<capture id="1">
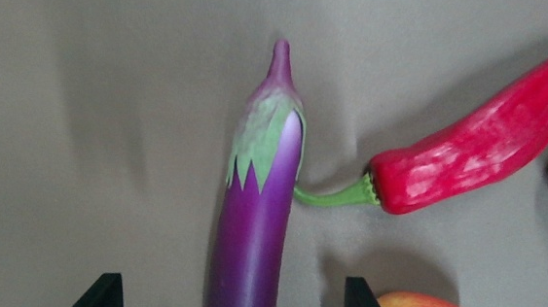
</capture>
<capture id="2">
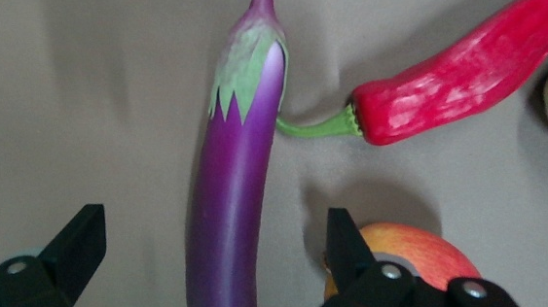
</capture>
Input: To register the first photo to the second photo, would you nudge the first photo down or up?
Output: up
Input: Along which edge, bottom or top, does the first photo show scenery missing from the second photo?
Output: top
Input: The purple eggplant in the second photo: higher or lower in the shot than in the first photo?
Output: higher
